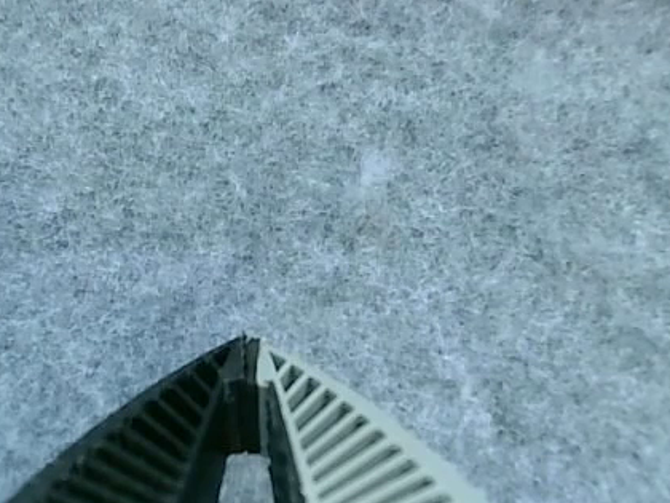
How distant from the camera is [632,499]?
12.8 centimetres

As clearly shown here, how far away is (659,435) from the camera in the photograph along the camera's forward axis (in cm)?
12.9

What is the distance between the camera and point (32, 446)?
0.125 m

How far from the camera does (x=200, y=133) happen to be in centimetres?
13.0

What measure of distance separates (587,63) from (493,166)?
2.5 cm

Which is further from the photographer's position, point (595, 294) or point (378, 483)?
point (595, 294)

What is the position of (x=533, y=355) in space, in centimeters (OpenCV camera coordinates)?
(3.4, 1.8, 12.9)

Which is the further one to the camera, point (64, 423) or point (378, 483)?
point (64, 423)

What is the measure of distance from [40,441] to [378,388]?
0.061m

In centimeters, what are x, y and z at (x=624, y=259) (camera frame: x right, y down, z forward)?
(5.0, 0.1, 13.1)

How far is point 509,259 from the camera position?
0.130 metres

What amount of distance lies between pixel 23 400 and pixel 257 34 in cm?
7.8

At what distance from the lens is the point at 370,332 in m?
0.128

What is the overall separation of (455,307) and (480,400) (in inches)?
0.65

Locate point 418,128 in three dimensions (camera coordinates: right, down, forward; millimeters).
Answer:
(15, -22, 131)

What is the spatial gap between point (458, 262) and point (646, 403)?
4.0 cm

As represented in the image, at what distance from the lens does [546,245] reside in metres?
0.131

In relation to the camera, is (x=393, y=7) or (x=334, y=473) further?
(x=393, y=7)

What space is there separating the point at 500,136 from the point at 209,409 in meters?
0.070

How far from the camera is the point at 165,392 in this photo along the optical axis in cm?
10.8

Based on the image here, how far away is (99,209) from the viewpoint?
128 millimetres
